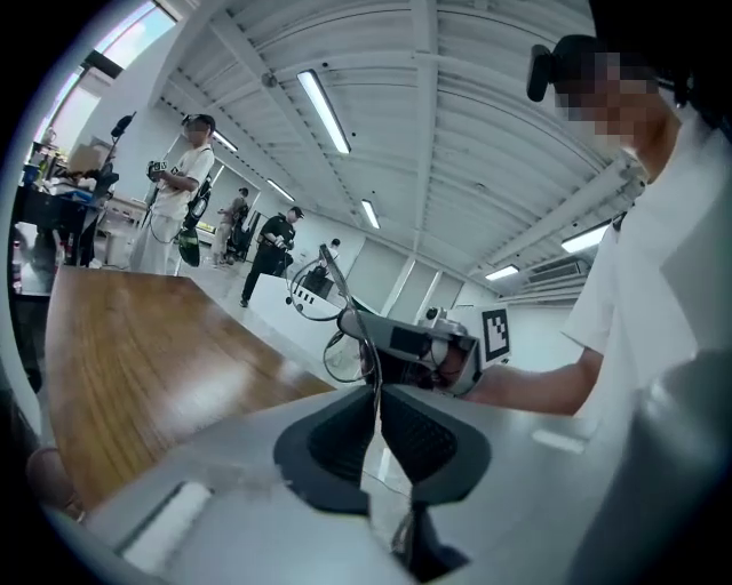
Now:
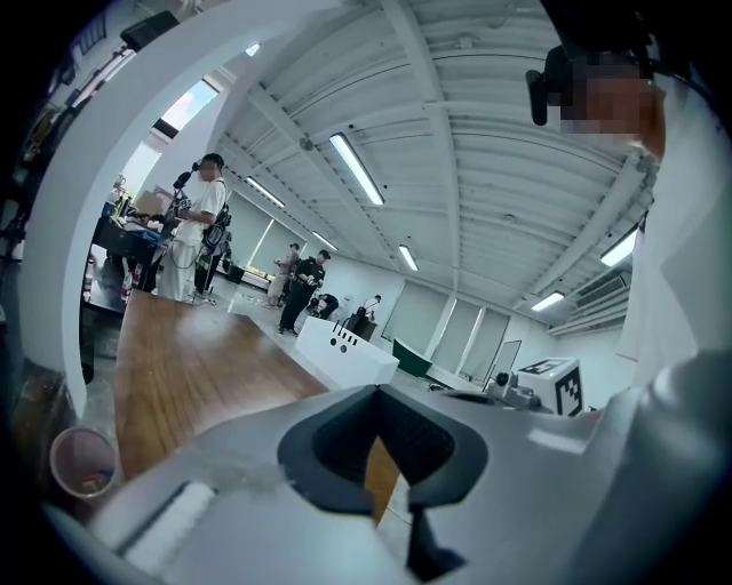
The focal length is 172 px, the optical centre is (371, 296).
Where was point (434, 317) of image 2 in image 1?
[391, 276]
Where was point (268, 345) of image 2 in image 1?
[216, 314]
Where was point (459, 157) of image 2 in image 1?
[439, 115]
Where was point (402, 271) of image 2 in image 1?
[362, 228]
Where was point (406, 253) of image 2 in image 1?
[369, 209]
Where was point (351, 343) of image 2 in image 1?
[308, 301]
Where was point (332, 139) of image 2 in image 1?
[300, 77]
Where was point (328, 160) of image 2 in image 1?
[293, 100]
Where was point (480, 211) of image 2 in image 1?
[451, 176]
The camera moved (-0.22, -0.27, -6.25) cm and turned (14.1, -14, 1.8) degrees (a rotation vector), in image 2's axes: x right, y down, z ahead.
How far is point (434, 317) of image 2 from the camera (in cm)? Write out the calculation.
In image 1: (391, 276)
Lens distortion: small
Corrected for the turn = (391, 276) rotated by (-14.1, 14, -1.8) degrees = (436, 317)
Parallax in x = 436 - 434 = 2 px, too small to triangulate
Depth: about 421.5 cm
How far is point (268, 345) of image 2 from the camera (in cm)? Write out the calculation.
In image 1: (216, 314)
Lens distortion: too large to triangulate
Depth: about 68.7 cm
